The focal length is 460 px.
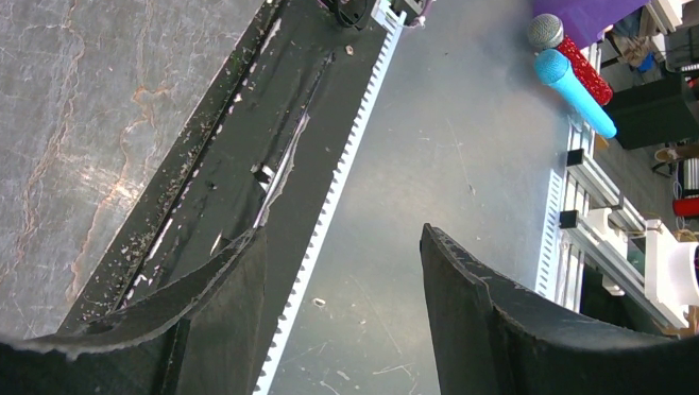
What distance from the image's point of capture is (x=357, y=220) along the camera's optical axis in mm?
438

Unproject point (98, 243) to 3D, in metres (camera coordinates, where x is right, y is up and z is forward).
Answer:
(-0.163, -0.030, 0.298)

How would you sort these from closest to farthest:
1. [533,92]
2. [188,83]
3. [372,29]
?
1. [188,83]
2. [372,29]
3. [533,92]

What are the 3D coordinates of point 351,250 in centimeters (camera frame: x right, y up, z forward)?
(0.1, -4.8, 42.8)

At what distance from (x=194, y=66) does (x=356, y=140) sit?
166 millimetres

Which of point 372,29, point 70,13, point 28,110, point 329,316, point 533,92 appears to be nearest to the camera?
point 28,110

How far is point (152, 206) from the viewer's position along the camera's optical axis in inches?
12.76

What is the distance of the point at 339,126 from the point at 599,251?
50.9 centimetres

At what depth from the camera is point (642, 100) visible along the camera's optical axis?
2.80m

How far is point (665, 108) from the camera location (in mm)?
2726

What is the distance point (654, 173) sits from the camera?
3474mm

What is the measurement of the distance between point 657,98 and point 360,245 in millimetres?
3018

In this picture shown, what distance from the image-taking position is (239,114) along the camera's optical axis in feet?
1.23

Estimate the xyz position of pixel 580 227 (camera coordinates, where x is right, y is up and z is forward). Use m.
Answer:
(0.341, -0.044, 0.678)

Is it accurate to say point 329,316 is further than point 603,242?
No

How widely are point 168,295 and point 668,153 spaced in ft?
13.62

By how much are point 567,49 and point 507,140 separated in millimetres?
203

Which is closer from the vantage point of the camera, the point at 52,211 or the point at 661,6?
the point at 52,211

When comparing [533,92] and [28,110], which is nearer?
[28,110]

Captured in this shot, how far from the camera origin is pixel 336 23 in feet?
1.50

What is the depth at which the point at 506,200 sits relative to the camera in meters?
0.60

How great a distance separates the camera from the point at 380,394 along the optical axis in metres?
0.42

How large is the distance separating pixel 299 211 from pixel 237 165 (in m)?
0.07
